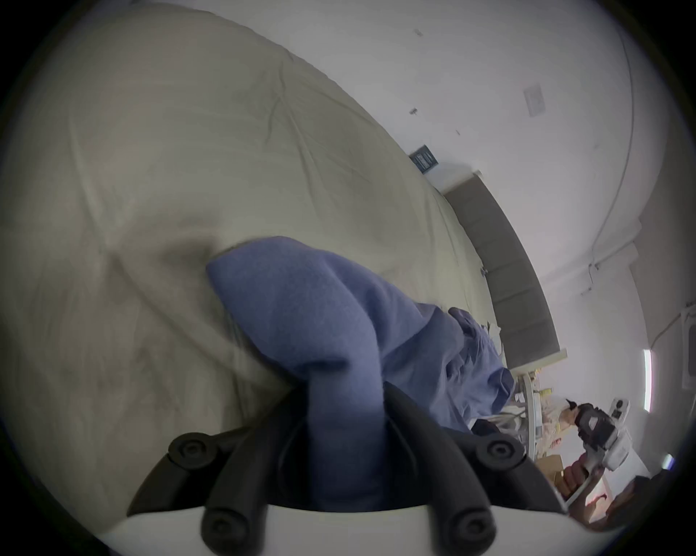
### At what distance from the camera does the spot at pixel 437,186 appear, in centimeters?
126.5 centimeters.

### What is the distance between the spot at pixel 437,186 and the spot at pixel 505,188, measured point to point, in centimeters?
64.0 centimeters.

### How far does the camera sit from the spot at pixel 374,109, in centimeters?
78.2 centimeters.

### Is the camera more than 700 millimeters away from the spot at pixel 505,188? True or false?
True.

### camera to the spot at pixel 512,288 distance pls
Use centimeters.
78.8 centimeters.

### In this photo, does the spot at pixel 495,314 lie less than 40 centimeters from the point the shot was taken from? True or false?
False.

